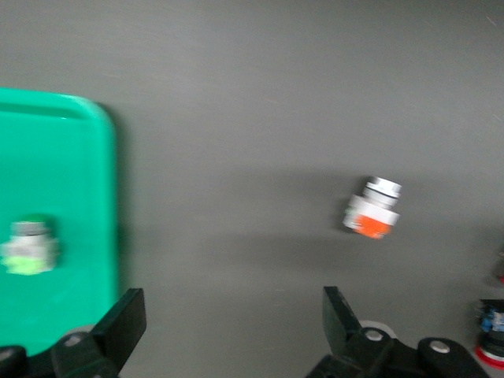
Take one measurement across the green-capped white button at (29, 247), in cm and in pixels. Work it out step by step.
Physical span ≈ 6.0 cm
Endpoints: (29, 221), (29, 275)
Span in pixels = 275 − 221 = 54 px
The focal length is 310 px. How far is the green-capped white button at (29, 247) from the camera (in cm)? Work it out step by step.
Distance = focal length × physical span ÷ span in pixels = 310 × 6.0 ÷ 54 = 34.4 cm
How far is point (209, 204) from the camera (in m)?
0.348
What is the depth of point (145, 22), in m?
0.301
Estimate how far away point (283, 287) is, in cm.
37.4
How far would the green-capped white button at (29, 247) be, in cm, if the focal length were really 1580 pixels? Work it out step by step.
Distance = focal length × physical span ÷ span in pixels = 1580 × 6.0 ÷ 54 = 175.6 cm
